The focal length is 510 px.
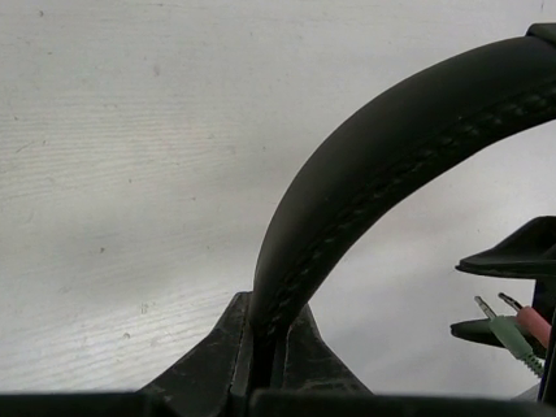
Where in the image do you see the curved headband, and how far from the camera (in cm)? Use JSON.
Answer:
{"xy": [407, 152], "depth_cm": 9.2}

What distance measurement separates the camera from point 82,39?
31.0 centimetres

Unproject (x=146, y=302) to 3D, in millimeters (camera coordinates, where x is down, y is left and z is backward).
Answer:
(60, 84, -325)

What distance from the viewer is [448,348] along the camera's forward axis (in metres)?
0.471

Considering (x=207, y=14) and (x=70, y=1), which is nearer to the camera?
(x=70, y=1)

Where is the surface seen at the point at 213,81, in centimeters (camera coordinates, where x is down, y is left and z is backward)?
(-8.5, 4.3, -35.4)

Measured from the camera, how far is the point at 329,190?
0.329 ft

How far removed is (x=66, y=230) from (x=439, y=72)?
258 mm

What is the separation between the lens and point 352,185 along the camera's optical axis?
97mm

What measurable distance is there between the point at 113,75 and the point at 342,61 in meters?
0.180

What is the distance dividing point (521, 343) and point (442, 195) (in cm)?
25.2

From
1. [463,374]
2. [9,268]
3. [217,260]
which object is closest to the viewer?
[9,268]

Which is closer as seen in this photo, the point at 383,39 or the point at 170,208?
the point at 170,208

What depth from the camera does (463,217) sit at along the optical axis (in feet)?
1.588

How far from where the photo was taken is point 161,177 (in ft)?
1.092

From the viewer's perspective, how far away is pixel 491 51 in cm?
9.7

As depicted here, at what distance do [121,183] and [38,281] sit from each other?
2.95 inches

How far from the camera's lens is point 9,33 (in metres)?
0.291
